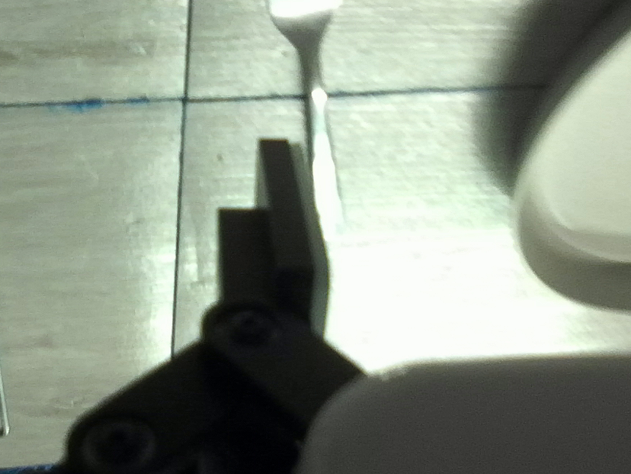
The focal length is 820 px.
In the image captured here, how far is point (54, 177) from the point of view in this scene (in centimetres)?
30.0

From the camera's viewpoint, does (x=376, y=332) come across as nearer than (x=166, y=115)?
No

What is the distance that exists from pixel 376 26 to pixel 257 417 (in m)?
0.20

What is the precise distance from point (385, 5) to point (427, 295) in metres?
0.20

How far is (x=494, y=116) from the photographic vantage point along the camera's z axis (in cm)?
32.3

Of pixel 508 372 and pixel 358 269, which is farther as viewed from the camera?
pixel 358 269

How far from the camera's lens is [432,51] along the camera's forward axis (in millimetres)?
288

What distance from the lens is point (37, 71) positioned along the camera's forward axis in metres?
0.26

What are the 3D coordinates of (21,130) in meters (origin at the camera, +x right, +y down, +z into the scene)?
(-0.103, -0.037, 0.276)

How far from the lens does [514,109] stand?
0.32 meters

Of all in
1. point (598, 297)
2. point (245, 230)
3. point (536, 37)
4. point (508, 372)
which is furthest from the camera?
point (598, 297)

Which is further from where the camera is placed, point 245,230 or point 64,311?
point 64,311

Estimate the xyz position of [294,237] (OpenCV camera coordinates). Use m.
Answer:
(-0.003, 0.000, 0.118)

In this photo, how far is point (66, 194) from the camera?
0.31m

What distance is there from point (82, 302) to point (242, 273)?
27.1 cm

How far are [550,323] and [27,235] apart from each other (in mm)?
293

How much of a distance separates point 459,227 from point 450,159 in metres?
0.05

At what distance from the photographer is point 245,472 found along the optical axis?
112mm

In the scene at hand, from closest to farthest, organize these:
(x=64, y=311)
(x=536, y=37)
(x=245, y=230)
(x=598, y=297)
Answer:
(x=245, y=230)
(x=536, y=37)
(x=64, y=311)
(x=598, y=297)

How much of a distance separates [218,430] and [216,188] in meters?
0.23

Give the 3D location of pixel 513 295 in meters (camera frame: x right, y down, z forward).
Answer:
(0.100, 0.029, 0.446)

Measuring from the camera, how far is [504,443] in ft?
0.25

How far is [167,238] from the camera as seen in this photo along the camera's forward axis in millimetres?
345
